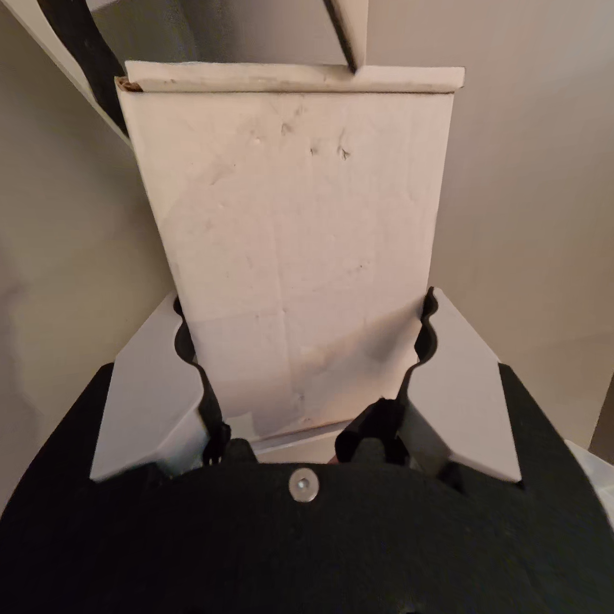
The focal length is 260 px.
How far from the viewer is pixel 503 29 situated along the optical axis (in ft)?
0.49

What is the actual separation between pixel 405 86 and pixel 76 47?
9.8 centimetres

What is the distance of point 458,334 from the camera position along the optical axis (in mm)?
94

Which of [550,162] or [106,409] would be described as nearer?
[106,409]

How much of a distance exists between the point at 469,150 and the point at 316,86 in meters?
0.14

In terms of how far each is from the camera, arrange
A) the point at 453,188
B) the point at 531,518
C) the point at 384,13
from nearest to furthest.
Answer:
the point at 531,518 < the point at 384,13 < the point at 453,188

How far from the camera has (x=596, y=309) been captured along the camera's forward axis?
0.23 meters

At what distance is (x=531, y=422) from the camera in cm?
6.5

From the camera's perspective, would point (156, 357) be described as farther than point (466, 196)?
No

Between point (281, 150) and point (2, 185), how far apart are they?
0.15 meters

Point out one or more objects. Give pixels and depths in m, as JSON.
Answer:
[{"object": "box lid", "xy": [292, 206], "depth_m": 0.090}]

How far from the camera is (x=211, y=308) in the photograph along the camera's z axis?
0.323 feet

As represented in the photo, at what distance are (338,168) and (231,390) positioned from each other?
0.10 metres

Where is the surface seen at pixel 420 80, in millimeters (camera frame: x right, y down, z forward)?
(36, -73, 83)

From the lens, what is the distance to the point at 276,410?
0.12m

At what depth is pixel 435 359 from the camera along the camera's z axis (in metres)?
0.08

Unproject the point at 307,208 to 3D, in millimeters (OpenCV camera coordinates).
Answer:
(0, -35, 92)

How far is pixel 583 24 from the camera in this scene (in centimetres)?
15.6
